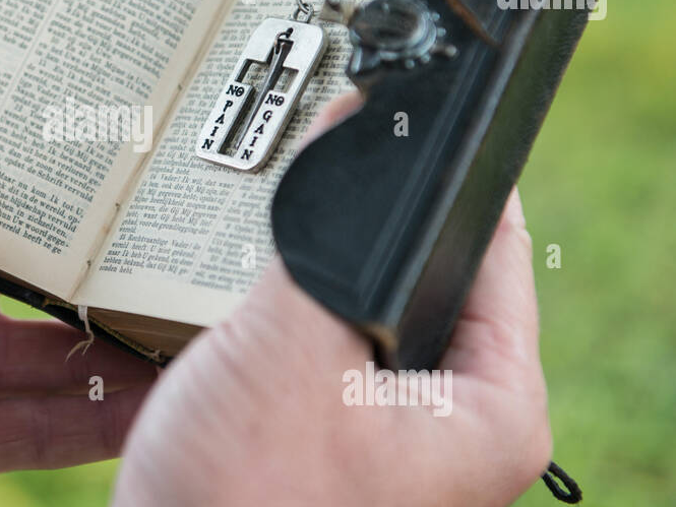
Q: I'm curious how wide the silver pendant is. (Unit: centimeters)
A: I'd say 1.8 centimetres.
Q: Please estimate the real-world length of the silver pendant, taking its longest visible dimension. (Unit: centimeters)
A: Around 4.1 centimetres long.
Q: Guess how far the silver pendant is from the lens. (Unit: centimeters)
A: I'd estimate 43.7 centimetres.
